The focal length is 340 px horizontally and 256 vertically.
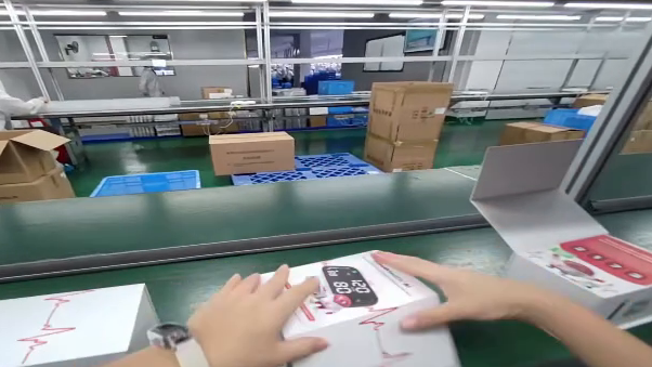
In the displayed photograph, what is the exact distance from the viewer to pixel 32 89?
10.535 ft

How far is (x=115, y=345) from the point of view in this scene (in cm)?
24.5

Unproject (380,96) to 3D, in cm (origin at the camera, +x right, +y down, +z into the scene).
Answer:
(40.2, -88.6, 276.8)

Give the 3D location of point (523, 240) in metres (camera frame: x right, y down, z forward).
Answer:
(0.246, 0.097, 0.456)

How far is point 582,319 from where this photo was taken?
0.271 metres

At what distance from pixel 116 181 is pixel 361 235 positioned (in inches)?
48.64

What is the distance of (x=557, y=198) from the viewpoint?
529mm

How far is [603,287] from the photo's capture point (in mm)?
379

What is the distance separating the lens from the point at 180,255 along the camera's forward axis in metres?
0.541

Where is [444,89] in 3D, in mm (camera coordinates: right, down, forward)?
(855, -920, 2728)

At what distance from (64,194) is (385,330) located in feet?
8.234

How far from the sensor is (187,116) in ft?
12.936

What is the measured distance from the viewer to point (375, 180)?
9.892 ft

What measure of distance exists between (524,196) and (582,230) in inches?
3.51

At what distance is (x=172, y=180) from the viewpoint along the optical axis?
1420 mm

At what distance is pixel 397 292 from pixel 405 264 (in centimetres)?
4.0
